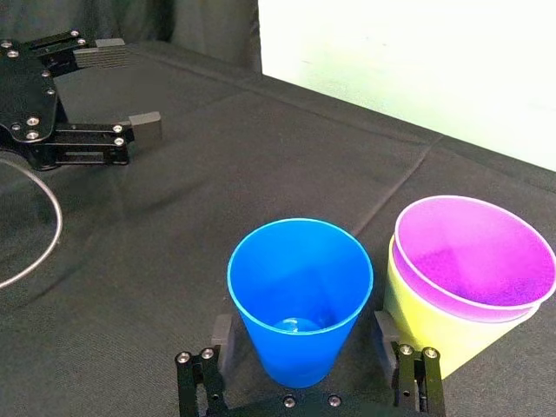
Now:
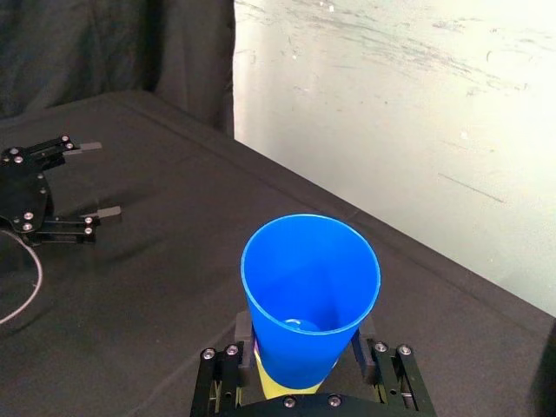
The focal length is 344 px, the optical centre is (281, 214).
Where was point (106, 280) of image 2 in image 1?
[144, 230]
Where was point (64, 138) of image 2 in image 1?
[74, 33]
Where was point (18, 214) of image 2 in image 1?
[18, 118]
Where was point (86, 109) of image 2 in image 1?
hidden
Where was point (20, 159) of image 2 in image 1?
[15, 53]
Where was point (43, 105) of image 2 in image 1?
hidden
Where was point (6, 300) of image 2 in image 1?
[21, 260]
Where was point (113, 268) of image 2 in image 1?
[151, 217]
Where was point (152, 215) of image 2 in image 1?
[190, 157]
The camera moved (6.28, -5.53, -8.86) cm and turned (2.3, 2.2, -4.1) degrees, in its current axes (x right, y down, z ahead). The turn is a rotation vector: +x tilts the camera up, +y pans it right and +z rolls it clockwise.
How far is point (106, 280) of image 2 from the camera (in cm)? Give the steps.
Match in image 1: (144, 230)
Lens distortion: small
Without the rotation = (144, 230) rotated by (-2.3, -2.2, 4.1) degrees = (127, 234)
Shift in y = 234 - 280 = -46 px
Pixels from centre = 234 - 214 = 20 px
Depth = (focal length * move down - pixels from centre * move ahead) / shift = (344 * (-5.53) - 20 * (-8.86)) / (-46) = (-1902.32 - (-177.2)) / (-46) = -1725.12 / (-46) = 37.5 cm
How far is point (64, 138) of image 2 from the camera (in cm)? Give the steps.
Match in image 1: (74, 33)
Lens distortion: small
Without the rotation = (74, 33) rotated by (-2.3, -2.2, 4.1) degrees = (73, 32)
Shift in y = 32 - 138 = -106 px
Pixels from centre = 32 - 214 = -182 px
Depth = (focal length * move down - pixels from centre * move ahead) / shift = (344 * (-5.53) - (-182) * (-8.86)) / (-106) = (-1902.32 - 1612.52) / (-106) = -3514.84 / (-106) = 33.2 cm
